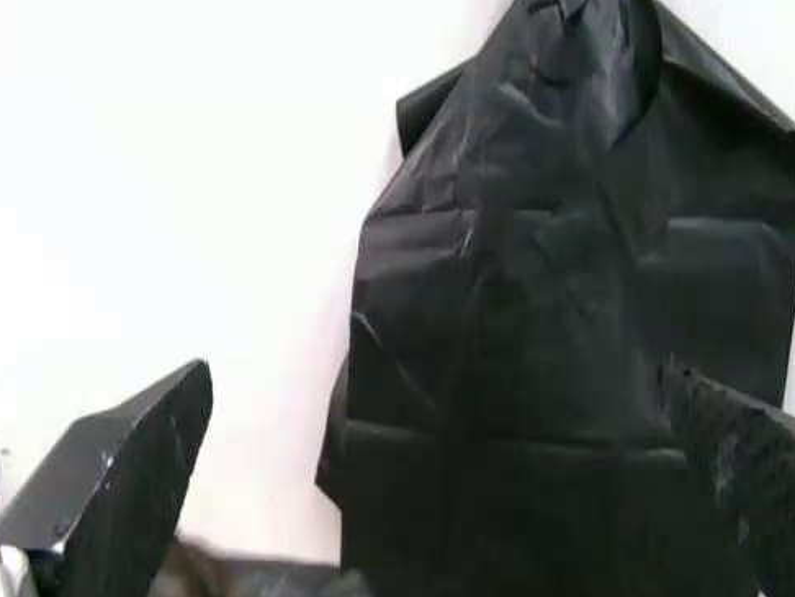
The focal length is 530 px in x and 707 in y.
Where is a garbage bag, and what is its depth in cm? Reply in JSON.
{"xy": [588, 218], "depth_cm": 35.7}
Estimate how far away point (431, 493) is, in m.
0.409
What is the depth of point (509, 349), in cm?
37.7
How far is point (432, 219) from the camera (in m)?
0.391
